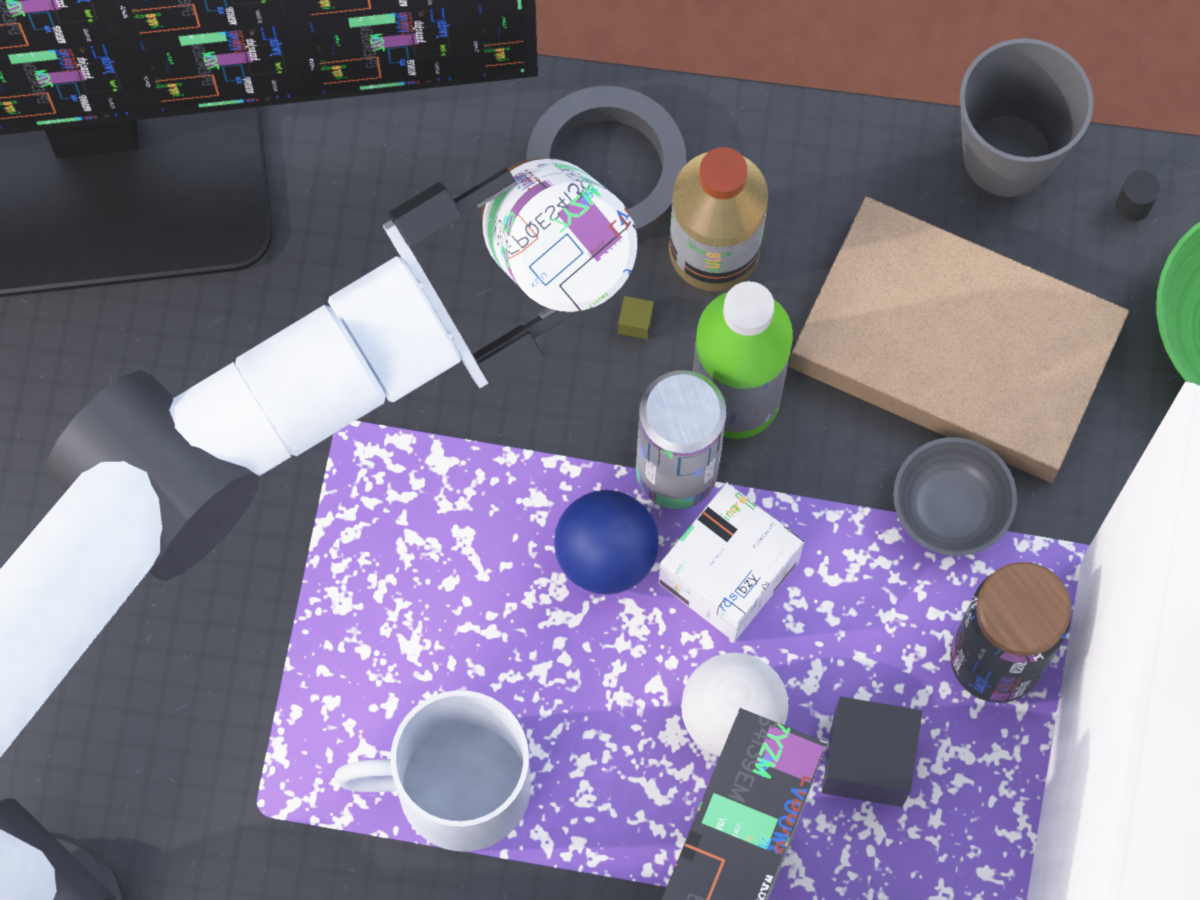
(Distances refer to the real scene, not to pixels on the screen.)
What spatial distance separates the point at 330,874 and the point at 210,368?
345 mm

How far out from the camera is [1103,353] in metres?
2.051

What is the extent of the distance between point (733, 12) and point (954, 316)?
1.141 metres

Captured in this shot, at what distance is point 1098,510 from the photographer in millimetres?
2053

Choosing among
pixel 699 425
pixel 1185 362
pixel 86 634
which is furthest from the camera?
pixel 1185 362

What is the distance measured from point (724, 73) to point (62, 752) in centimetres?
133.5

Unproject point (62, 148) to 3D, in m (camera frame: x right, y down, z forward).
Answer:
(-0.356, -0.200, 2.094)

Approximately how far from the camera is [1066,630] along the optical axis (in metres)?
1.905

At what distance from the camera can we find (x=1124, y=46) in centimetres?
313.1

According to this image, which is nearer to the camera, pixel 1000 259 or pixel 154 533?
pixel 154 533

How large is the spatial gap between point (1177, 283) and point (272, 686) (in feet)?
2.115

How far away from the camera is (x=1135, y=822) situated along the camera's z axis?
5.318 ft

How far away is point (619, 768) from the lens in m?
2.000

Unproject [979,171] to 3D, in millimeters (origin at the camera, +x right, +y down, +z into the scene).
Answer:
(251, -184, 2086)

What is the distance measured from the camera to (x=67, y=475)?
1726 millimetres

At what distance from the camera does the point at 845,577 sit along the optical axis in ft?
6.684

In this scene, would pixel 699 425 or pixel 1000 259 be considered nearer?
pixel 699 425

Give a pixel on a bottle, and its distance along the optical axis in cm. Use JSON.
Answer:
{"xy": [745, 355], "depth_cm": 193.2}
